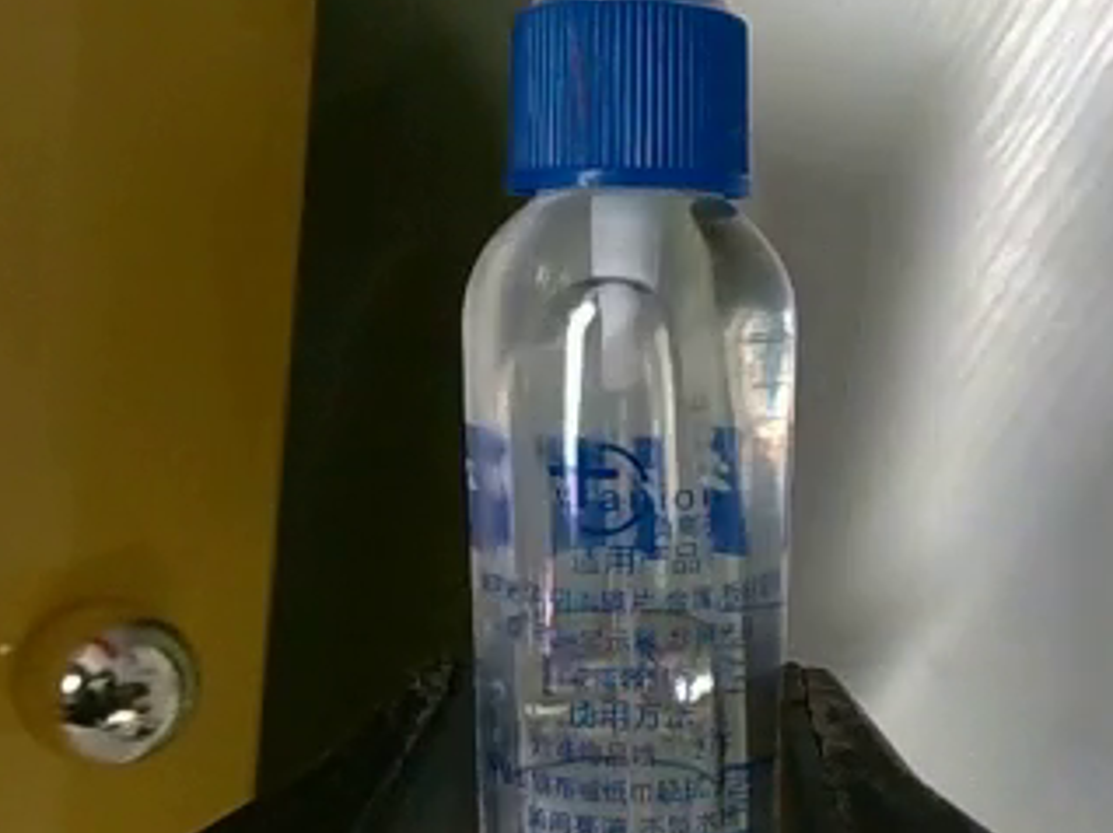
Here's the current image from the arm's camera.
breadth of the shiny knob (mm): 17
